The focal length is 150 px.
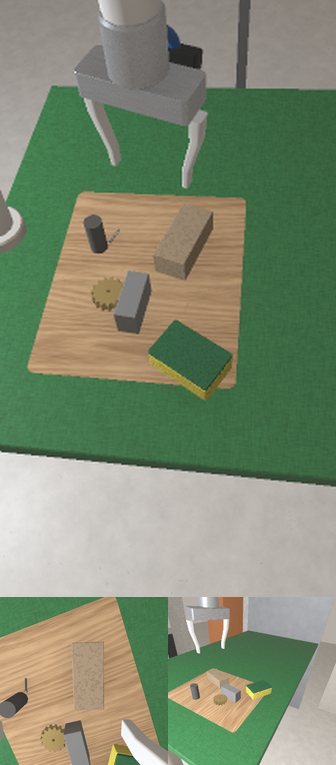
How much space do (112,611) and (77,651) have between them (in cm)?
10.1

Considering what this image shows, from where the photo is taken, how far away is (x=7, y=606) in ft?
0.867

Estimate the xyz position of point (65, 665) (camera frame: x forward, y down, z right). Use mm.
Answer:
(285, -29, -35)

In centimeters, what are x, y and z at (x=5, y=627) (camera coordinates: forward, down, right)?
(27.0, -9.8, -14.2)

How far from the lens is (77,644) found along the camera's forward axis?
239 millimetres

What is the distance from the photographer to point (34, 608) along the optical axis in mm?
267

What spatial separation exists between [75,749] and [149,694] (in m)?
0.171

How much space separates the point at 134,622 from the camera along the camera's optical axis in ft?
0.913

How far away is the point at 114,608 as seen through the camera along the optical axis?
27.2 cm

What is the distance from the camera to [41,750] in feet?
1.024

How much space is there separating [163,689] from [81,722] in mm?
168

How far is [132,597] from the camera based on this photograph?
271 mm

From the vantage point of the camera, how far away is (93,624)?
27.5 cm

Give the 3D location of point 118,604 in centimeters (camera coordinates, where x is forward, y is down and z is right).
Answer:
(27.2, -13.3, 6.0)

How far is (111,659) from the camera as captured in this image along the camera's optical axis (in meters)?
0.287

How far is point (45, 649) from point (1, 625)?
3.46 inches

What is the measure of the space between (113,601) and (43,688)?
20.1cm

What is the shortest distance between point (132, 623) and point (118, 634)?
0.031 metres
